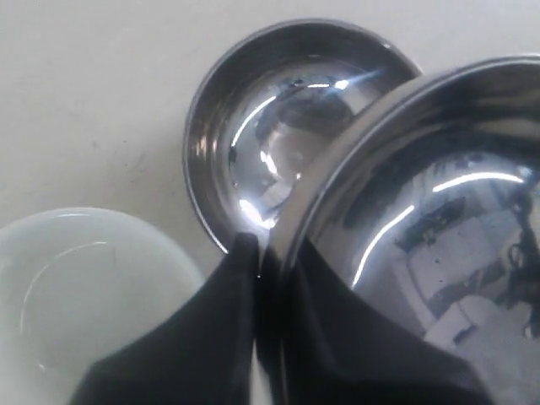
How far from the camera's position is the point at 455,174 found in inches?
6.35

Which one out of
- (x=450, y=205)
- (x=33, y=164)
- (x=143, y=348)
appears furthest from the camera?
(x=33, y=164)

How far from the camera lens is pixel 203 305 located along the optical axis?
0.269 feet

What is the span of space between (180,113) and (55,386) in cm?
17.5

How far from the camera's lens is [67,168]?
24.6cm

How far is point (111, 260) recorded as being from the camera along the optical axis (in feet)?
0.815

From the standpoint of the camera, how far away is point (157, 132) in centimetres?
25.5

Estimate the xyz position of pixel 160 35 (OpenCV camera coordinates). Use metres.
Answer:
(-0.066, -0.091, 0.257)

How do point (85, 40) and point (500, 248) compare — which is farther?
point (85, 40)

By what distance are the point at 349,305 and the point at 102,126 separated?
211 mm

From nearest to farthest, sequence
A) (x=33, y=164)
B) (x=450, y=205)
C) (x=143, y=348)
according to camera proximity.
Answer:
(x=143, y=348) < (x=450, y=205) < (x=33, y=164)

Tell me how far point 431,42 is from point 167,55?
0.578 ft

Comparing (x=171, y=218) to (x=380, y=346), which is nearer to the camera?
(x=380, y=346)

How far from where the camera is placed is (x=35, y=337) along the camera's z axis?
24.1cm

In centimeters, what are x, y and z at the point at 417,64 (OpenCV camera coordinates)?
(10.1, -8.1, 28.3)

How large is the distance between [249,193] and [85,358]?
0.135 meters

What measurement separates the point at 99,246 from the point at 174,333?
196mm

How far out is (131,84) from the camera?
25.3cm

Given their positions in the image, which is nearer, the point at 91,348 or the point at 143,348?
the point at 143,348

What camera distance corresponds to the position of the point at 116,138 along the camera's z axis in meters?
0.251

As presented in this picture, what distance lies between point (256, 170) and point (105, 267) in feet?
0.347

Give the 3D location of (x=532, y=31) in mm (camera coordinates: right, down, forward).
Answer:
(188, -108, 298)

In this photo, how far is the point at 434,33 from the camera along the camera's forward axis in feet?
0.937
